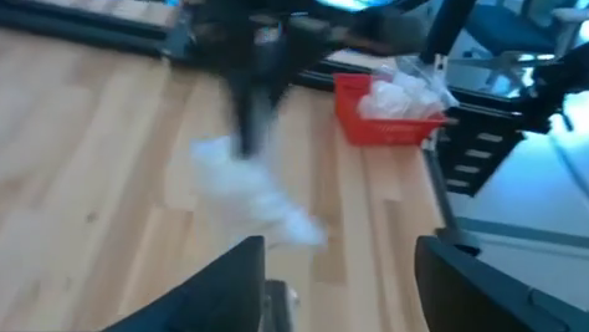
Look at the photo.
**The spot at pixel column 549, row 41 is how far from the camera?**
2263 mm.

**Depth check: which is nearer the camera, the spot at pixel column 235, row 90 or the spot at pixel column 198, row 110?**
The spot at pixel column 235, row 90.

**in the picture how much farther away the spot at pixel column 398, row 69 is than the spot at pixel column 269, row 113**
390 mm.

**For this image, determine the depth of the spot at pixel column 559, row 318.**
60 mm.

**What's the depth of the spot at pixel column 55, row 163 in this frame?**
472 mm.

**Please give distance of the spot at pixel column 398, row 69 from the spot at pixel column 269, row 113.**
444 mm.

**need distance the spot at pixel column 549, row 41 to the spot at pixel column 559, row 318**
2722 mm.

